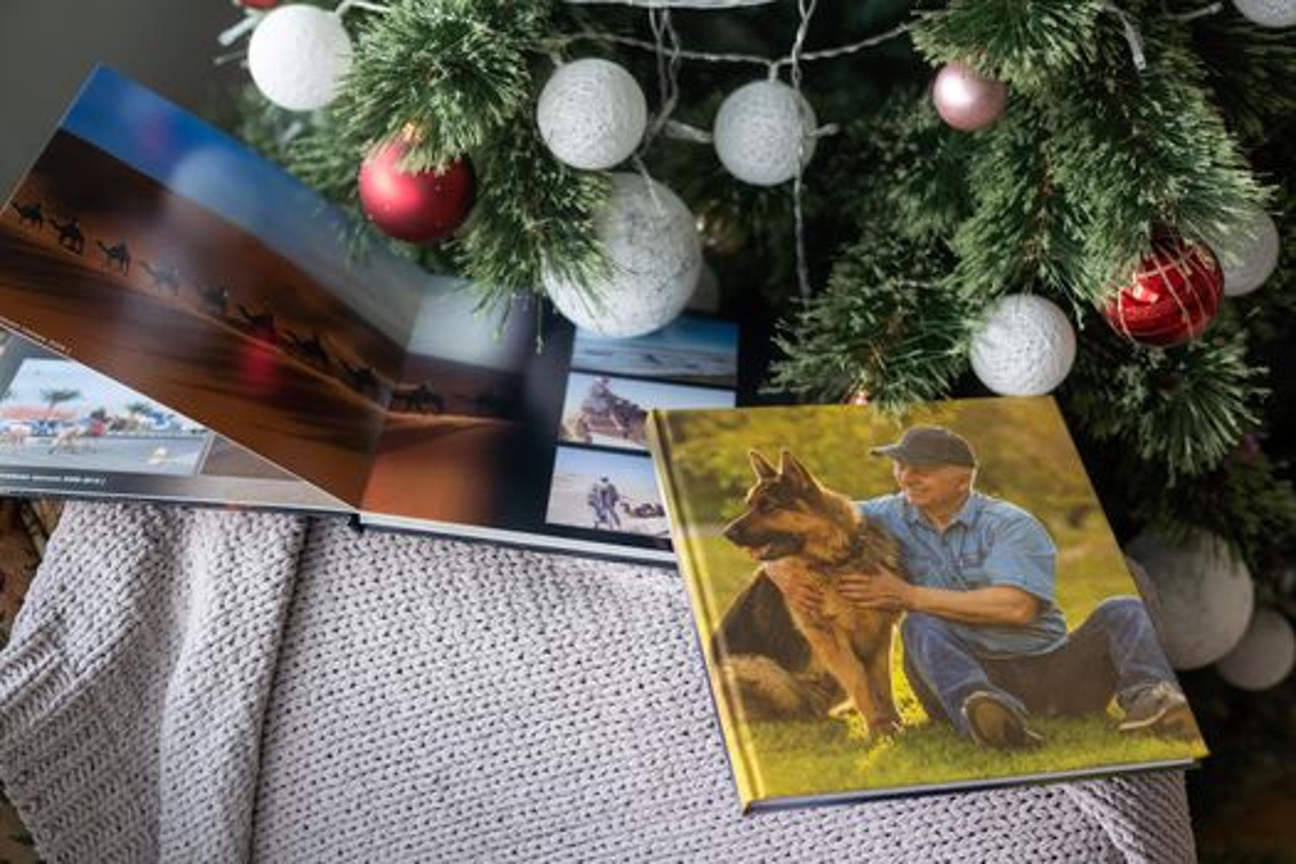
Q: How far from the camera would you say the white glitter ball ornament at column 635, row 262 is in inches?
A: 40.2
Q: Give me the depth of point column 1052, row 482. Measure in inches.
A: 39.1
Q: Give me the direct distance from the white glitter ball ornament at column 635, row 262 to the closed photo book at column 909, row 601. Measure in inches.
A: 9.2
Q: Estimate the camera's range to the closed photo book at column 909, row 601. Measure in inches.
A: 36.5
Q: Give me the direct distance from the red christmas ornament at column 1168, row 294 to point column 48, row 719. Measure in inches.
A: 22.7
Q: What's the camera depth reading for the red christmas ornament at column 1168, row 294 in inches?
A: 37.0
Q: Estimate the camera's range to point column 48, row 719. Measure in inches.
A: 37.3
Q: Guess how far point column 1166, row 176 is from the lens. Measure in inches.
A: 36.1
